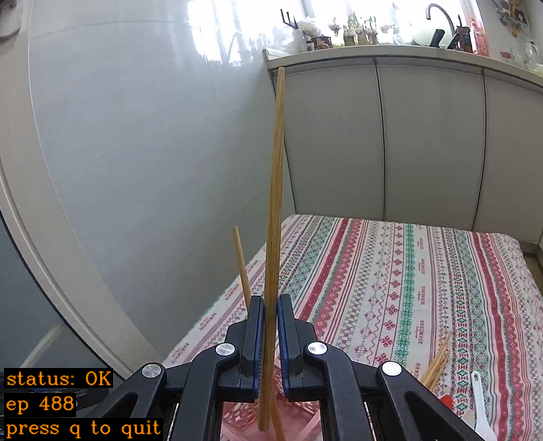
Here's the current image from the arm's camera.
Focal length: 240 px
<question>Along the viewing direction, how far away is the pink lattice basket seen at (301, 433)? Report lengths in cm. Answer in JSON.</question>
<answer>{"result_cm": 11.3}</answer>
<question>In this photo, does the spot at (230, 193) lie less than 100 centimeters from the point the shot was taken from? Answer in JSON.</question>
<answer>{"result": true}</answer>
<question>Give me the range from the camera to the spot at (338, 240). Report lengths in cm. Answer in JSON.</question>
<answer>{"result_cm": 48.1}</answer>
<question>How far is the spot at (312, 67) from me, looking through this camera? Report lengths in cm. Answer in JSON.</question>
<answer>{"result_cm": 75.2}</answer>
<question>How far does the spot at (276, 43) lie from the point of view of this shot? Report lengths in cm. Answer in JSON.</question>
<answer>{"result_cm": 84.6}</answer>
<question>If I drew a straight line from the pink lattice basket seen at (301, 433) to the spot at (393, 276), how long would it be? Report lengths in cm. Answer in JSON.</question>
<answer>{"result_cm": 31.6}</answer>
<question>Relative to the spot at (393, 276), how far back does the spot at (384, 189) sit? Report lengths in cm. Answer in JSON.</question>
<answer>{"result_cm": 49.9}</answer>
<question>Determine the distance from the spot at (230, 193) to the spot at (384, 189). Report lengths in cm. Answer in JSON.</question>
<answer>{"result_cm": 58.2}</answer>
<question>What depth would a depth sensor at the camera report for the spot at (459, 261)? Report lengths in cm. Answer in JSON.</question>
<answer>{"result_cm": 34.6}</answer>
